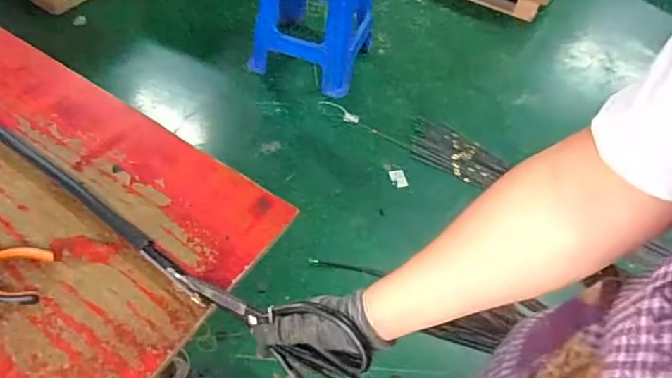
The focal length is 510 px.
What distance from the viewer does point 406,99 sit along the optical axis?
1.958 metres

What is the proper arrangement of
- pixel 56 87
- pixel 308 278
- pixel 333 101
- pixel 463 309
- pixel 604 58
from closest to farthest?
pixel 463 309 → pixel 56 87 → pixel 308 278 → pixel 333 101 → pixel 604 58

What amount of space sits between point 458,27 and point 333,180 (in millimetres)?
1081

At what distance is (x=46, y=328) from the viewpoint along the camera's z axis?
0.514 meters

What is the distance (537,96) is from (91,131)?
5.964ft

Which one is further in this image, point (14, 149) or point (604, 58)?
point (604, 58)

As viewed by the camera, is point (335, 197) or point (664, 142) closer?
point (664, 142)

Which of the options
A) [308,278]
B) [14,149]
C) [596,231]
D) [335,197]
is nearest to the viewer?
[596,231]

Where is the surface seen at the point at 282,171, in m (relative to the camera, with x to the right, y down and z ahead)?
(-0.179, -0.060, 1.663)

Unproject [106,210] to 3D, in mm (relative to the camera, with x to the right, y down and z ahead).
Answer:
(-288, 27, 613)

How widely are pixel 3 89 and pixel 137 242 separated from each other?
0.359 m

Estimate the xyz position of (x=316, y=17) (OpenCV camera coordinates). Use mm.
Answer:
(-88, -736, 2163)

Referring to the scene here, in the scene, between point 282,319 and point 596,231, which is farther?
point 282,319

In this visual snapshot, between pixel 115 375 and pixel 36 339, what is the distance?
9.4 cm

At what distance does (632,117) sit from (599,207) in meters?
0.071

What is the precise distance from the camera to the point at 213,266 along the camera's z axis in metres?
0.586

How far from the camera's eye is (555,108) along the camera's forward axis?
6.723 ft

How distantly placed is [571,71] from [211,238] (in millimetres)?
2082

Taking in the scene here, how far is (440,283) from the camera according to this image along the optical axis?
43.6 centimetres

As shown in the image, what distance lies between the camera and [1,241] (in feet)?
1.856

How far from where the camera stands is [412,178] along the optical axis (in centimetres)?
173.1

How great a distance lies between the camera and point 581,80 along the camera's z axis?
2212 mm

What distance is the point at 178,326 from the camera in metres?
0.537
